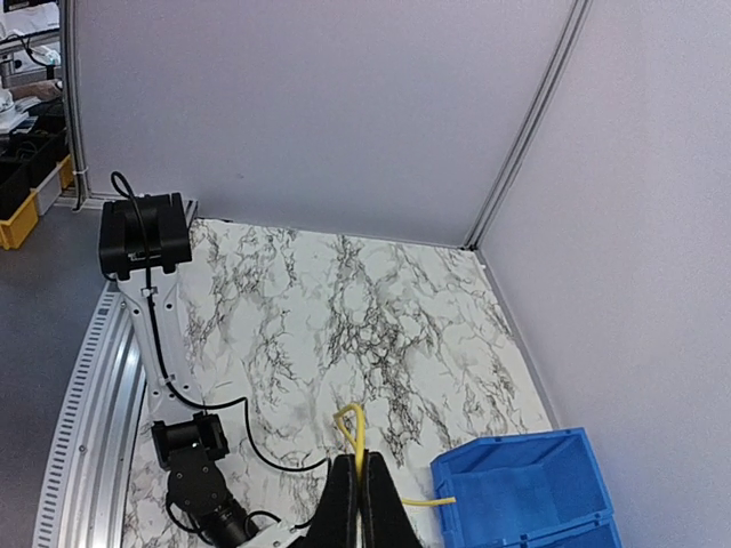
The z-distance from the camera to the surface at [297, 38] is 0.666m.
Taking depth into account, the surface at [113, 369] and the surface at [297, 38] are 0.675m apart.
The range from the camera to the surface at [89, 151] is 0.744m.
